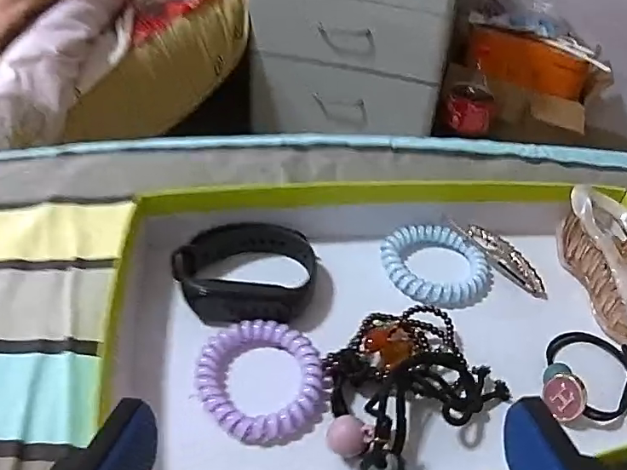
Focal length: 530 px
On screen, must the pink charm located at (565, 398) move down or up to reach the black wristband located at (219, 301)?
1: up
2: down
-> 1: up
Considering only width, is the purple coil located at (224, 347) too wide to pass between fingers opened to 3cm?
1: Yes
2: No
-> 1: Yes
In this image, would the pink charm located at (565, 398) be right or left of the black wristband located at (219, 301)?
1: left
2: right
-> 2: right
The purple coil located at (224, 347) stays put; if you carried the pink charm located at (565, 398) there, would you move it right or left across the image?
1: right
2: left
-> 2: left
